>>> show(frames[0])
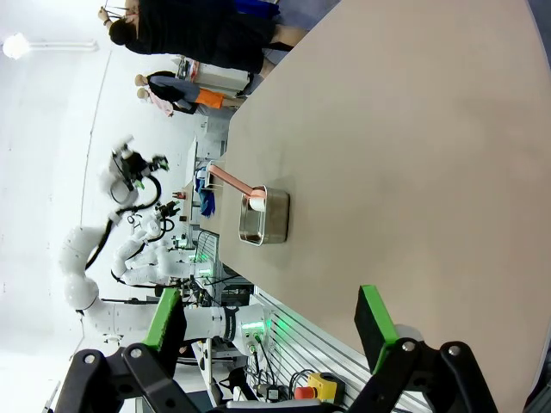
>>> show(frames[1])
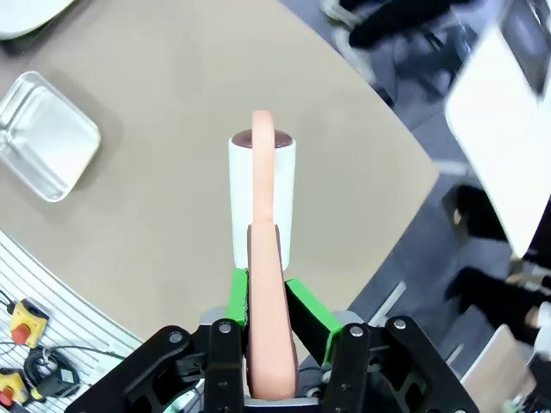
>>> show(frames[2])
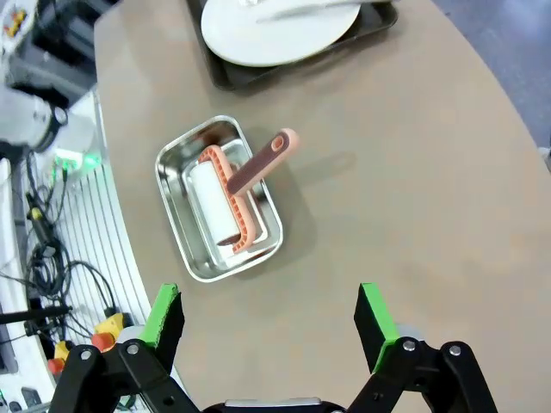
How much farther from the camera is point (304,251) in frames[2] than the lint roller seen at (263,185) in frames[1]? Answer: 21.1cm.
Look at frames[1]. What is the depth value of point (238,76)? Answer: 45.9cm.
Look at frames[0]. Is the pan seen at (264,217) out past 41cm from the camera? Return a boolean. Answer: True
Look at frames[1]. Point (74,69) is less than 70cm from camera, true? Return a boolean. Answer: True
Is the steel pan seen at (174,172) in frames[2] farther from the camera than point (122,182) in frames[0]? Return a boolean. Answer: False
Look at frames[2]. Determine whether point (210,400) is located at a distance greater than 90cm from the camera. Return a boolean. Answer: False
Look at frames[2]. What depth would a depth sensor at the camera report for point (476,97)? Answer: 33.8cm.
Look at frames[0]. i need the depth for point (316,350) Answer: 76.0cm.
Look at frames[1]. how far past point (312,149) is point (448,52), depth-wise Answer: 66.8cm.
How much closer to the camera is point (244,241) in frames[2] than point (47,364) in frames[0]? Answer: 384.1cm.
